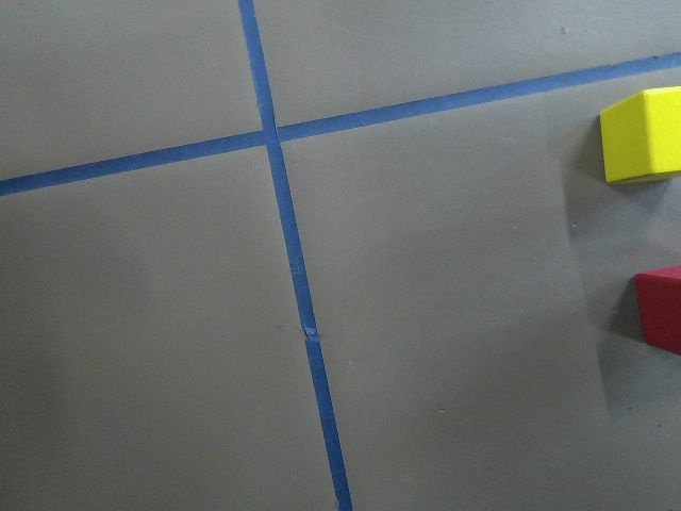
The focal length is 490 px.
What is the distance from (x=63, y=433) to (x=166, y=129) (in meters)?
0.215

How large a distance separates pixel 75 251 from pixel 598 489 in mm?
390

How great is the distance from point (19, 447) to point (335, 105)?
1.023 ft

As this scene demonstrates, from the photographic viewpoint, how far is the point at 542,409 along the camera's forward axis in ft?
1.109

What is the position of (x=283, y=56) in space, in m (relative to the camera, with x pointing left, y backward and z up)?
(0.038, -0.328, 0.134)

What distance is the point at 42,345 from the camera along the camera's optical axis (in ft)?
1.079

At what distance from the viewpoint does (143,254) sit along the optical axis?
0.329m

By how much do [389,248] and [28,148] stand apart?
0.248 metres

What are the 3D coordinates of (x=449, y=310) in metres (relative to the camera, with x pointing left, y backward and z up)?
(-0.073, -0.335, -0.035)

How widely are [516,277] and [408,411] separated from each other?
0.117m

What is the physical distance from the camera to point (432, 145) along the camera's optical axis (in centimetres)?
33.2

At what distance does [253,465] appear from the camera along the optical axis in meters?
0.334

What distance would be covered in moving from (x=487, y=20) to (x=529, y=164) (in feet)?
0.328

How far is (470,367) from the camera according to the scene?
33.6cm

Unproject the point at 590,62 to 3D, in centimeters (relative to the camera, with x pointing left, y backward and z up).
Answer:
(-16.8, -33.3, 13.2)

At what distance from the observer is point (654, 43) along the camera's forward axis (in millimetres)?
334

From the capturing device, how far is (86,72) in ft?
1.067

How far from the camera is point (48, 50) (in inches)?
12.76
